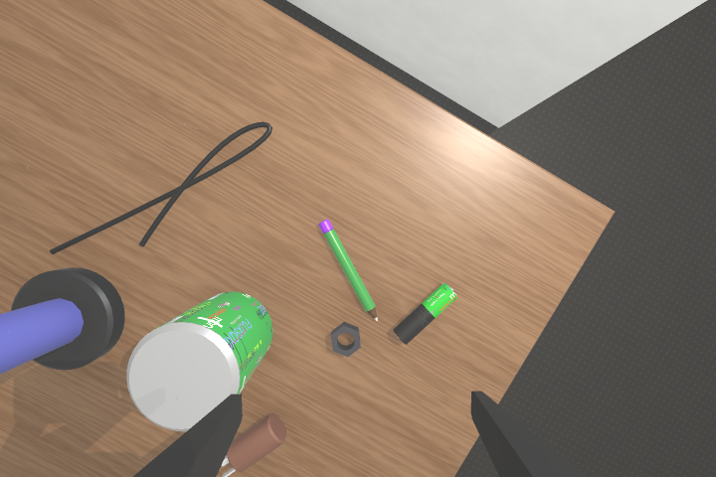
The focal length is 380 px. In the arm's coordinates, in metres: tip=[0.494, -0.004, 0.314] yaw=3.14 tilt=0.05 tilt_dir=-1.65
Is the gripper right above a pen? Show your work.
Pen: at (348, 267)
Spot straight below the gripper: (355, 273)
Gap right in the image ≈ -0.006 m
Gap up in the image ≈ 0.006 m
Image right, in the arm's axes = (cos(yaw), sin(yaw)) = (cos(3.14), sin(3.14)) = (-1.000, 0.002)
Image up, in the arm's axes = (-sin(yaw), cos(yaw)) = (-0.002, -1.000)
Move = gap right × image right + gap up × image up = -0.006 × (-1.000, 0.002) + 0.006 × (-0.002, -1.000) = (0.006, -0.006) m
Target = tip + move = (0.494, -0.004) + (0.006, -0.006) = (0.500, -0.010) m
Length of the move = √(0.006² + (-0.006)²) = 0.008 m
Lined up (within 0.02 m)? 0.008 < 0.02, so yes
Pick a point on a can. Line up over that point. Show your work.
Can: at (198, 359)
Spot straight below the gripper: (355, 273)
Gap right in the image ≈ -0.102 m
Gap up in the image ≈ -0.039 m
Image right, in the arm's axes = (cos(yaw), sin(yaw)) = (cos(3.14), sin(3.14)) = (-1.000, 0.002)
Image up, in the arm's axes = (-sin(yaw), cos(yaw)) = (-0.002, -1.000)
Move = gap right × image right + gap up × image up = -0.102 × (-1.000, 0.002) + (-0.039) × (-0.002, -1.000) = (0.102, 0.039) m
Target = tip + move = (0.494, -0.004) + (0.102, 0.039) = (0.596, 0.035) m
Length of the move = √(0.102² + 0.039²) = 0.109 m
Lined up before moving (within 0.02 m)? 0.109 ≥ 0.02, so no
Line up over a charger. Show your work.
Charger: at (255, 443)
Spot straight below the gripper: (355, 273)
Gap right in the image ≈ -0.090 m
Gap up in the image ≈ -0.147 m
Image right, in the arm's axes = (cos(yaw), sin(yaw)) = (cos(3.14), sin(3.14)) = (-1.000, 0.002)
Image up, in the arm's axes = (-sin(yaw), cos(yaw)) = (-0.002, -1.000)
Move = gap right × image right + gap up × image up = -0.090 × (-1.000, 0.002) + (-0.147) × (-0.002, -1.000) = (0.090, 0.147) m
Target = tip + move = (0.494, -0.004) + (0.090, 0.147) = (0.584, 0.143) m
Length of the move = √(0.090² + 0.147²) = 0.172 m
Lined up before moving (within 0.02 m)? 0.172 ≥ 0.02, so no
